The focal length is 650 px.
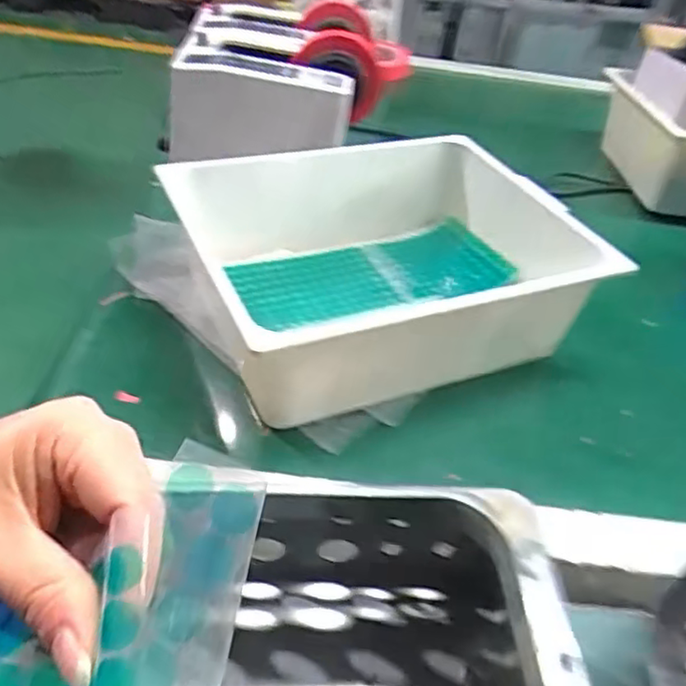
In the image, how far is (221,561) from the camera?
0.619 feet

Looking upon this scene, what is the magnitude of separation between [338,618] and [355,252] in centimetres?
39.8

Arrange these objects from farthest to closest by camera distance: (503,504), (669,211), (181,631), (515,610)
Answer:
(669,211)
(503,504)
(515,610)
(181,631)

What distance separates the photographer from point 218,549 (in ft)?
0.62

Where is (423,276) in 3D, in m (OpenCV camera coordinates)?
(0.086, -0.071, 0.703)

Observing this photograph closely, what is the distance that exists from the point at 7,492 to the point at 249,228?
0.57 metres

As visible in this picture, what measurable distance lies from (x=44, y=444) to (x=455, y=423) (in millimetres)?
425

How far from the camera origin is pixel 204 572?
0.19 metres

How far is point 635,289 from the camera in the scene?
771 mm

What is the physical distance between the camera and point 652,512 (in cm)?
52.2

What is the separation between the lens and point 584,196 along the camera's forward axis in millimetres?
961

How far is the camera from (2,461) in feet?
0.63

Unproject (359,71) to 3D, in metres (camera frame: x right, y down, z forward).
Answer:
(0.022, -0.361, 0.869)

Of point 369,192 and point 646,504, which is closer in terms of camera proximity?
point 646,504

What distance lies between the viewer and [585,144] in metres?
1.28

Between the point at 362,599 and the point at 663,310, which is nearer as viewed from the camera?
the point at 362,599

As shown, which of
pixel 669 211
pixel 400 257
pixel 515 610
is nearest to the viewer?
pixel 515 610

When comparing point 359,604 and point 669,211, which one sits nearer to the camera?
point 359,604

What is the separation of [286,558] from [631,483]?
0.30 m

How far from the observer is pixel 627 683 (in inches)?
16.59

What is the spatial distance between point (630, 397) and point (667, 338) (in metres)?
0.13

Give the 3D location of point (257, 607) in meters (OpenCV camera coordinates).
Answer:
(-0.057, 0.176, 0.435)

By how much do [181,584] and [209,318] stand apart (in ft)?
1.47
